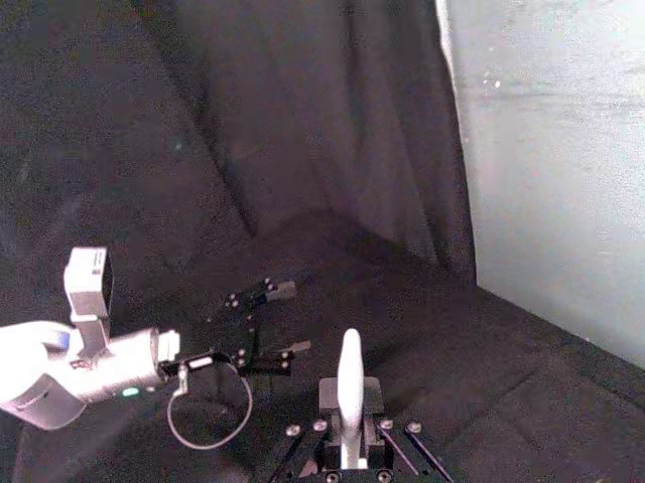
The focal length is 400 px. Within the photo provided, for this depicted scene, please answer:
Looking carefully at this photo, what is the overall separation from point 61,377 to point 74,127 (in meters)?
0.49

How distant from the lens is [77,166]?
713mm

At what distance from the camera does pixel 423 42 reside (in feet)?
2.43

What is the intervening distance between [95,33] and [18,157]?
0.820 ft

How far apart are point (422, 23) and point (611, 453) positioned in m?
0.71

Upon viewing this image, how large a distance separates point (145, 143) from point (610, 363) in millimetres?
769

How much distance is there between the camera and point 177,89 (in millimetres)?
719

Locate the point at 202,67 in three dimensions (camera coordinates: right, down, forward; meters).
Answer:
(-0.219, -0.319, 0.720)

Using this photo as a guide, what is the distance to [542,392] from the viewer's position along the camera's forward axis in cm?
38.5

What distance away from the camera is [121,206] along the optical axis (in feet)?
2.51

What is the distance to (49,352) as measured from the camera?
1.290 ft

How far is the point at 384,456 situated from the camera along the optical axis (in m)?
0.13

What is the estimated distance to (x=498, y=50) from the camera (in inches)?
26.88

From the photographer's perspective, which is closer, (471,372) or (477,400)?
(477,400)

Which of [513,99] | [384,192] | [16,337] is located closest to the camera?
[16,337]

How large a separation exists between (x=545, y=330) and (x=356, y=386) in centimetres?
39.2

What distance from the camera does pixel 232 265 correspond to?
0.81 m

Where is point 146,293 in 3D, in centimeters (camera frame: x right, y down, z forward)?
(-36.3, 10.6, 82.0)

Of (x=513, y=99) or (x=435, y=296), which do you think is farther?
(x=513, y=99)

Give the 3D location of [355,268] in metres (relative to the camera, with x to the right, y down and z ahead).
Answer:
(0.056, 0.044, 0.665)

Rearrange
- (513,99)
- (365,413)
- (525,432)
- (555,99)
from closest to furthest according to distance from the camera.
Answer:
(365,413), (525,432), (555,99), (513,99)

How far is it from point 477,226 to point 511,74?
0.36 metres

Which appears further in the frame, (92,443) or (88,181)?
(88,181)
